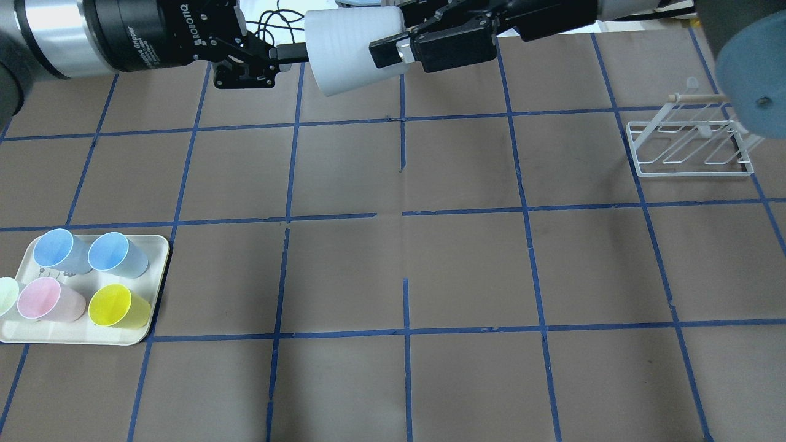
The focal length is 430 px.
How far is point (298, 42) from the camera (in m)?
0.365
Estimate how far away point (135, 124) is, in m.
1.024
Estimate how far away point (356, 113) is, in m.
0.994
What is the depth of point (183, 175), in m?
0.950
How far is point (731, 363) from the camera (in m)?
0.739
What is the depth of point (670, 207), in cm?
86.0
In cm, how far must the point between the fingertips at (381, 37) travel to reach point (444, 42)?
9.4
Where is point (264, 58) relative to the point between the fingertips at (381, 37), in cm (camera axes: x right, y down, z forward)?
-11.1, 1.5, 1.2
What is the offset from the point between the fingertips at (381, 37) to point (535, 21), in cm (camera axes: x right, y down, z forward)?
12.2, 1.6, -6.4
